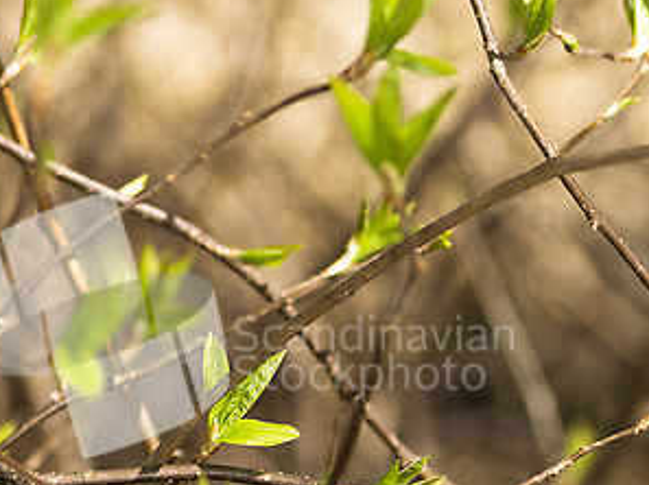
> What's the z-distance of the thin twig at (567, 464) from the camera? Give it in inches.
14.6 in.
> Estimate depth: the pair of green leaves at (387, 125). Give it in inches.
11.1 in.
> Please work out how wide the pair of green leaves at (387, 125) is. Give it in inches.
0.8 in.
